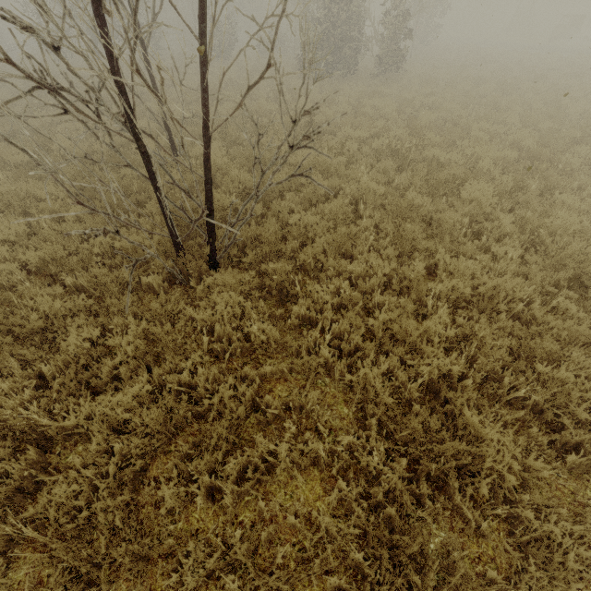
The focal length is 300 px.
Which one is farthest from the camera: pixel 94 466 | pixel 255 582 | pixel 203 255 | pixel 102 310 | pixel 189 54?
pixel 189 54

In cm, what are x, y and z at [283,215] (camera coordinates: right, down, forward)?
(-23, -161, 596)

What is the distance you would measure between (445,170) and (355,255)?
4.09 m

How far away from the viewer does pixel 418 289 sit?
4211 mm

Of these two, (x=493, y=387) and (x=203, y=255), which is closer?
(x=493, y=387)

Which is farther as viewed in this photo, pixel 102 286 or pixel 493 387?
pixel 102 286

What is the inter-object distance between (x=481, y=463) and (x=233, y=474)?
225 centimetres

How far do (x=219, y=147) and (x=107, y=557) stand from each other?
945 centimetres

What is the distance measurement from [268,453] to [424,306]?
2.95m

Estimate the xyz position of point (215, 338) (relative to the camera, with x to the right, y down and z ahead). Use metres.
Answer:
(-1.05, 0.57, 3.90)

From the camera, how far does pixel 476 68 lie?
19266mm

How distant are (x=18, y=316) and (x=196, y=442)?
2675mm

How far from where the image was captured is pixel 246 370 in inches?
139

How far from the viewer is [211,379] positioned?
3.41 m

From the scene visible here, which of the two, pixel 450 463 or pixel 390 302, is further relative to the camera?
pixel 390 302

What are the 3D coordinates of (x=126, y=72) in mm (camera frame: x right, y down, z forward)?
(-11032, -14598, 19344)

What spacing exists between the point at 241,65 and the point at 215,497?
27.0m

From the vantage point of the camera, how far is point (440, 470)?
8.83 ft

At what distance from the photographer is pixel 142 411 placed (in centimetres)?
310

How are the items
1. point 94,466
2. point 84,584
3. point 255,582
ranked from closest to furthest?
point 255,582 < point 84,584 < point 94,466

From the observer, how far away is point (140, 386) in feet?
10.4

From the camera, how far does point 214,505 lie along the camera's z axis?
2750 millimetres

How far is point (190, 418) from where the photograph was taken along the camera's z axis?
315 centimetres
